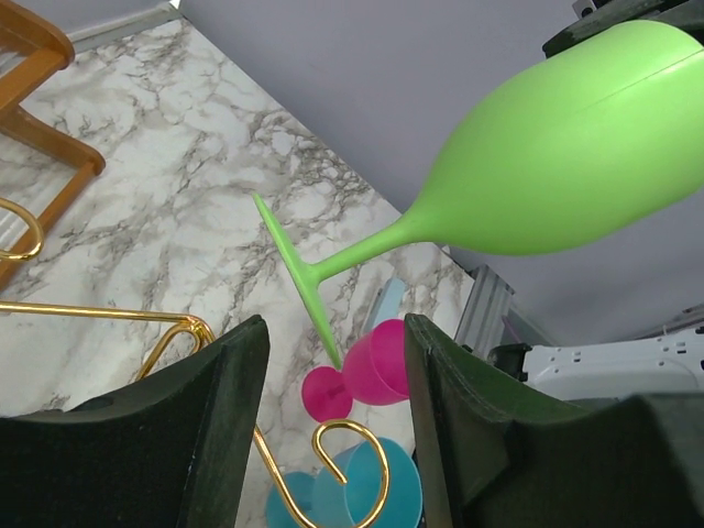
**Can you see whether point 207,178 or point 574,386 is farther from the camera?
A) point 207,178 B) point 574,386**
A)

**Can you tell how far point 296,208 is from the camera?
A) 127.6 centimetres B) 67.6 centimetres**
B)

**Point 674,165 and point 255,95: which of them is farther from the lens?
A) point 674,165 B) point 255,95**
B)

